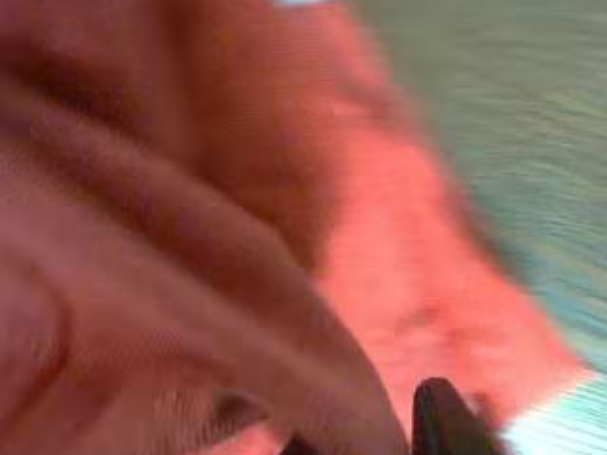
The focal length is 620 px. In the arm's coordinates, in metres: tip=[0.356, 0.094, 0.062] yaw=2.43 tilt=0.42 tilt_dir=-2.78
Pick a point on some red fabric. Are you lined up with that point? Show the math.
Red fabric: at (143, 270)
Where the gripper would land: (340, 309)
Offset right in the image ≈ -0.045 m
Offset up in the image ≈ 0.012 m
Image right, in the arm's axes = (cos(yaw), sin(yaw)) = (cos(2.43), sin(2.43)) = (-0.757, 0.653)
Image up, in the arm's axes = (-sin(yaw), cos(yaw)) = (-0.653, -0.757)
Move = offset right * image right + offset up * image up = -0.045 * (-0.757, 0.653) + 0.012 * (-0.653, -0.757) = (0.026, -0.038) m
Goal = tip + move = (0.356, 0.094) + (0.026, -0.038) = (0.382, 0.056) m
Length of the move = sqrt(0.026^2 + (-0.038)^2) = 0.046 m
Lined up (within 0.02 m)? 0.046 >= 0.02, so no
